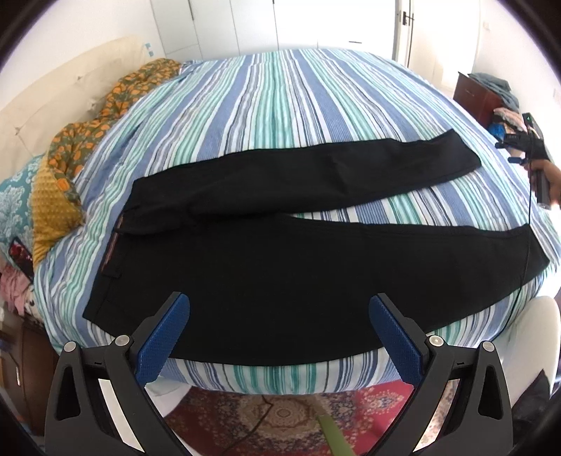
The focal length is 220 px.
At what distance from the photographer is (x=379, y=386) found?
0.521 meters

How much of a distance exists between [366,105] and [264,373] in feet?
2.336

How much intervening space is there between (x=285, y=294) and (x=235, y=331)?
7.8cm

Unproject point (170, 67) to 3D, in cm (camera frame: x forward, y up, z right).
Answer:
(101.6, 111.6, -73.3)

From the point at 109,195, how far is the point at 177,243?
337 millimetres

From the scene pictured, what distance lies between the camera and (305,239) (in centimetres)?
30.4

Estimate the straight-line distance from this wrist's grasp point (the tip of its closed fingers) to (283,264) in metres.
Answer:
0.155

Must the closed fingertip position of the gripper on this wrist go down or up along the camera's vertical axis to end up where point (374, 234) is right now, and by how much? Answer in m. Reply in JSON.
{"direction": "up", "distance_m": 0.030}

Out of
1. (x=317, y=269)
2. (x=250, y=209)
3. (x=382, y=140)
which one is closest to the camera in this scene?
(x=317, y=269)

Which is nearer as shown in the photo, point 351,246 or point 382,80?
point 351,246

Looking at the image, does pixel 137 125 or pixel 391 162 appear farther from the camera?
pixel 137 125

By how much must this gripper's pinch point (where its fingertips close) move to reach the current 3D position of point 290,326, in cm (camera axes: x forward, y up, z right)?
(10.5, -7.6, 1.5)

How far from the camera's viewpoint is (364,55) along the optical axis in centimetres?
105.5

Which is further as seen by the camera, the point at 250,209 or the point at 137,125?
the point at 137,125

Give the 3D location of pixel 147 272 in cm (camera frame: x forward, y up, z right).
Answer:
(29.5, -6.6, -20.8)

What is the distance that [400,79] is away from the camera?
0.743 metres

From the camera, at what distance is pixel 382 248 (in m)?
0.285

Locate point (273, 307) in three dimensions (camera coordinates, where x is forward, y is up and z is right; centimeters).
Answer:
(25.1, -9.2, -0.6)

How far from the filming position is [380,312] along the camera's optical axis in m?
0.094

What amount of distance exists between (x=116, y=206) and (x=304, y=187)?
441 mm

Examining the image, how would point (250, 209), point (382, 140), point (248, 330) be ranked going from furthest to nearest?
point (382, 140)
point (250, 209)
point (248, 330)

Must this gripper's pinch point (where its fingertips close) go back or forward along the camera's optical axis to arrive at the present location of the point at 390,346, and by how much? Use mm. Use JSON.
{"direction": "back", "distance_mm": 51}

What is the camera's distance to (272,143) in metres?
0.472

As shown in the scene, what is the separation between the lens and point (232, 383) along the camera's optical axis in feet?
0.731

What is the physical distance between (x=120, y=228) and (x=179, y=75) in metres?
1.160

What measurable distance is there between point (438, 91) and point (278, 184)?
1.038 m

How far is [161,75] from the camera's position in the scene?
87.9 centimetres
